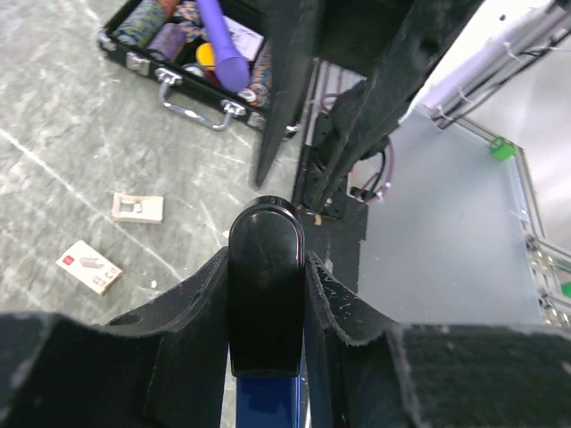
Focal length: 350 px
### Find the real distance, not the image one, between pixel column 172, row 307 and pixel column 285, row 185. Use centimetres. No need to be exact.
43 cm

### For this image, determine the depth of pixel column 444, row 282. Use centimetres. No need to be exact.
55 cm

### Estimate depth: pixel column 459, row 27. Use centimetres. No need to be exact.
11 cm

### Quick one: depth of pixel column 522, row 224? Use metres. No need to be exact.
0.73 m

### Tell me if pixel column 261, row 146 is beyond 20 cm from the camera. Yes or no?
No

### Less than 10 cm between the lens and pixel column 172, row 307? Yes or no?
Yes

